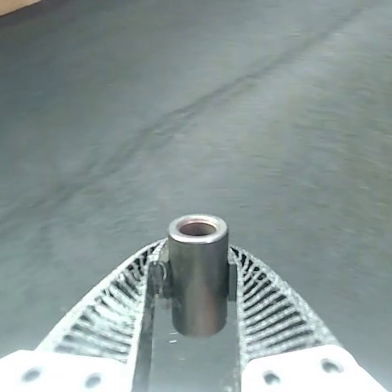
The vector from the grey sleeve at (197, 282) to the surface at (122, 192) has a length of 10.9 centimetres.
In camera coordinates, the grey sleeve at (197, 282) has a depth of 12.1 centimetres.
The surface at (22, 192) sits 22.2 centimetres from the camera.
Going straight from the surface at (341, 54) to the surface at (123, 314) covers 24.3 centimetres.
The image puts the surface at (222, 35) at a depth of 27.9 centimetres.
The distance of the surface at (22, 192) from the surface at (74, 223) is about 4.1 centimetres.
